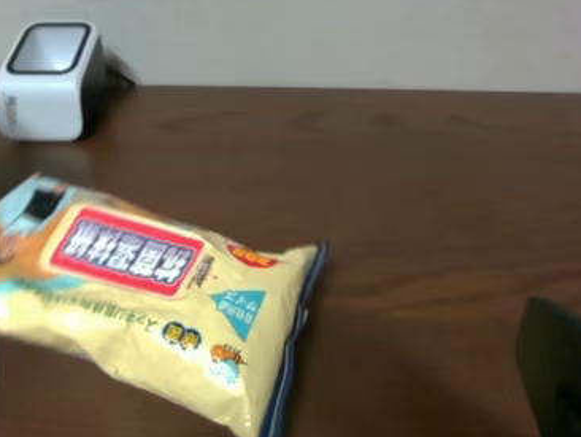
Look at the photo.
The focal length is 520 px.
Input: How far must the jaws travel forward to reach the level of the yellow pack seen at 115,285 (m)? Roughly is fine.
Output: 0.15
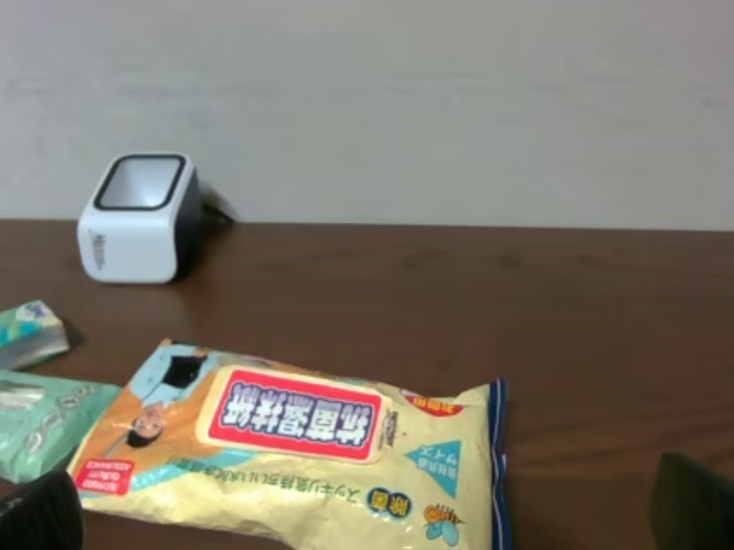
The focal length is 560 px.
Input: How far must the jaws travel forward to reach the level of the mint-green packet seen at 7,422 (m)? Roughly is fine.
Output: 0.18
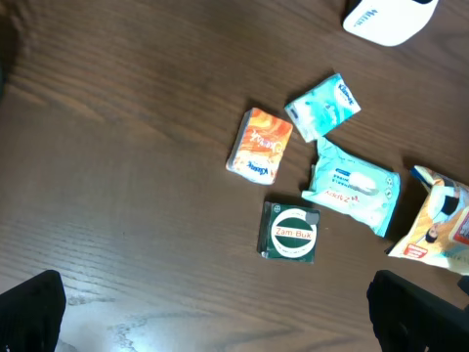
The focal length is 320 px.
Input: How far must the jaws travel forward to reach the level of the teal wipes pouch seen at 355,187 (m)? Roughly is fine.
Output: 0.26
